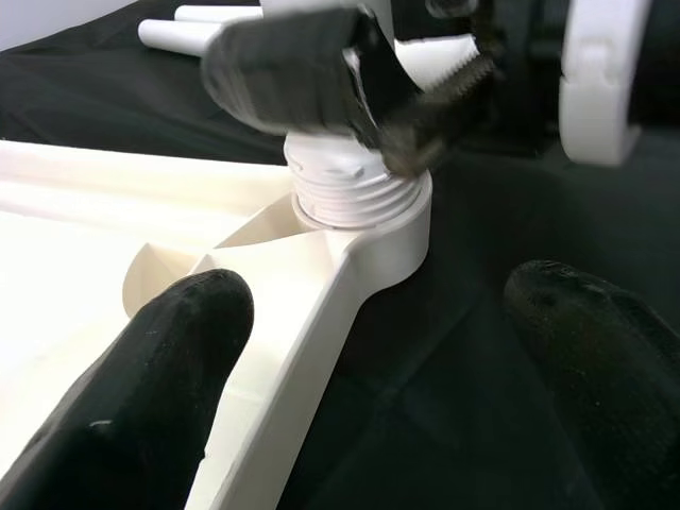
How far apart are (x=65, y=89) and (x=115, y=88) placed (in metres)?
0.060

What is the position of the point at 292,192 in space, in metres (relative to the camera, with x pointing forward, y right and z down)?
(0.208, -0.023, -0.029)

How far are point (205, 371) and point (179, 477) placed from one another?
16 millimetres

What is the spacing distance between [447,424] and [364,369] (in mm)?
43

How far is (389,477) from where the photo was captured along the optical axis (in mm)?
163

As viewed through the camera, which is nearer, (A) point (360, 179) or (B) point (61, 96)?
(A) point (360, 179)

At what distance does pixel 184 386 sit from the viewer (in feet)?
0.219

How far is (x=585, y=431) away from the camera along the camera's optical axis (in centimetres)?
7.3

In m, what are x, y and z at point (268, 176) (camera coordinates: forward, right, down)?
(0.221, -0.037, -0.039)

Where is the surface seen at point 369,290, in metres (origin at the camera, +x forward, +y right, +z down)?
(0.217, 0.014, 0.019)

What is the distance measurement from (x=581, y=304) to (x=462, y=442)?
0.109m

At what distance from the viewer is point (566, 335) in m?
0.078

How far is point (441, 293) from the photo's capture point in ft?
0.707

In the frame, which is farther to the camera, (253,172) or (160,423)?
(253,172)

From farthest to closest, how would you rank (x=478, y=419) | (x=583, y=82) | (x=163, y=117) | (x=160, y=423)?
1. (x=163, y=117)
2. (x=478, y=419)
3. (x=583, y=82)
4. (x=160, y=423)

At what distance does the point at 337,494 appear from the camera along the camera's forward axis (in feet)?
0.533

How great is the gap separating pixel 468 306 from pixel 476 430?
2.33 inches

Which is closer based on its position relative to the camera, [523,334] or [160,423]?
[160,423]

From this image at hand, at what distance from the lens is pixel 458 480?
0.514ft

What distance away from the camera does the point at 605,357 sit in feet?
0.229

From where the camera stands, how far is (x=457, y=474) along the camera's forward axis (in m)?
0.159

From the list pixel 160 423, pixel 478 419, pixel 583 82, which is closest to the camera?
pixel 160 423

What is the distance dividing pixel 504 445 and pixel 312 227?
0.388 feet
